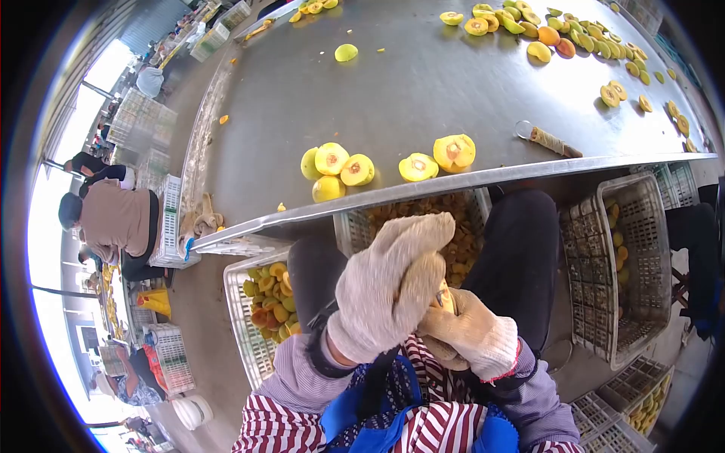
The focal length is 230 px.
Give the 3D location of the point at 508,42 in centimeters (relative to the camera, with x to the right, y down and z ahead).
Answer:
(32.1, -47.0, 37.3)

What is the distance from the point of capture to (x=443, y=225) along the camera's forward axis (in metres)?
0.182

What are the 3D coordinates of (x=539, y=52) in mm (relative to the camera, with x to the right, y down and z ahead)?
(375, -417, 326)

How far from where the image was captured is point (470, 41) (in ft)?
1.313

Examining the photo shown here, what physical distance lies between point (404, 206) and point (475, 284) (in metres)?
0.453

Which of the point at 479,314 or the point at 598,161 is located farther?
the point at 598,161

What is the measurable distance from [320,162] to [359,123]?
0.402ft

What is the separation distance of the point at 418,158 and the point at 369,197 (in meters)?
0.102

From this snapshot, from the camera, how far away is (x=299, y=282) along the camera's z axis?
1.428ft

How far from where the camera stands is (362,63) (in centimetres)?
46.4

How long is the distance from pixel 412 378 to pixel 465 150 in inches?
13.37

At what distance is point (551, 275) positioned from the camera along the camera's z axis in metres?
0.263

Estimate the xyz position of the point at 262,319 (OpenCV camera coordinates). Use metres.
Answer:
(-0.394, 0.302, 0.652)

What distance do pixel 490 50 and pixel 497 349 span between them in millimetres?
597

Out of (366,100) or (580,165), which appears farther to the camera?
(366,100)

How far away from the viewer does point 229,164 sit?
540 millimetres

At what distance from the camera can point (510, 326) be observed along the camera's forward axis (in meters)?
0.197

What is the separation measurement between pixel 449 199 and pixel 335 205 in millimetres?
468

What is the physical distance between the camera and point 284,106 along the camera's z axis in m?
0.510

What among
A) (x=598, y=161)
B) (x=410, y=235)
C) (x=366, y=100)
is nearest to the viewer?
(x=410, y=235)

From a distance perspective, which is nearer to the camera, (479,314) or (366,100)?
(479,314)

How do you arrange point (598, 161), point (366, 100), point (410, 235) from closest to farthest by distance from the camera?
point (410, 235), point (598, 161), point (366, 100)

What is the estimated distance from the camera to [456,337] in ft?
0.604
